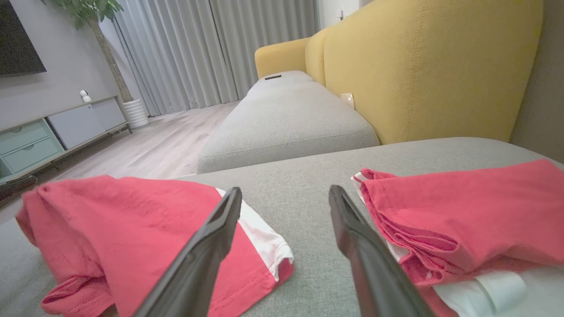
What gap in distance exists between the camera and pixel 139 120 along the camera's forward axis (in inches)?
118.21

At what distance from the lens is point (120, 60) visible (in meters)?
3.08

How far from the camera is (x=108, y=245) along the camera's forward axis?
201 millimetres

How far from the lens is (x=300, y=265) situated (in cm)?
19.8

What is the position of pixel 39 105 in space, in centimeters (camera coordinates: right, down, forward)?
(-239.5, -69.5, 201.3)

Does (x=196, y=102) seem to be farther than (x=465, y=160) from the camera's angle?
Yes

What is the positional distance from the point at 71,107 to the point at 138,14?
1978mm

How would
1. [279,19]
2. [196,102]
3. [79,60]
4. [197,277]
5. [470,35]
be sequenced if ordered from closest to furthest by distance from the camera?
[197,277], [470,35], [79,60], [279,19], [196,102]

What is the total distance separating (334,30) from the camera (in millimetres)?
1134

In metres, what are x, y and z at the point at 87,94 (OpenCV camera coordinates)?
(-2.355, -0.986, 2.524)

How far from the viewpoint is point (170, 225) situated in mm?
241

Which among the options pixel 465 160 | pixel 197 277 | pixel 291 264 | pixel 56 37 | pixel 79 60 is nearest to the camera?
pixel 197 277

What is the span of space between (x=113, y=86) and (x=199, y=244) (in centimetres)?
395.3

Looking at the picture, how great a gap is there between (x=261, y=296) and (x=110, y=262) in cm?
13.7

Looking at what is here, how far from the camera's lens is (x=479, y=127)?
51.9 centimetres

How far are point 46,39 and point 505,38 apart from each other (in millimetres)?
3600

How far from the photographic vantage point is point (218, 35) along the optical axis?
10.551 feet

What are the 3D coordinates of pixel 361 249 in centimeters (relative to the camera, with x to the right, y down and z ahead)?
(2.7, 2.5, 7.4)

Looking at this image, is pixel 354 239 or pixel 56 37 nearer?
pixel 354 239

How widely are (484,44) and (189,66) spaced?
3.81 metres

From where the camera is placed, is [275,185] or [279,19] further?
[279,19]

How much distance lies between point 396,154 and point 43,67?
3.25m

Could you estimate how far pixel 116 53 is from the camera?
304.1 cm
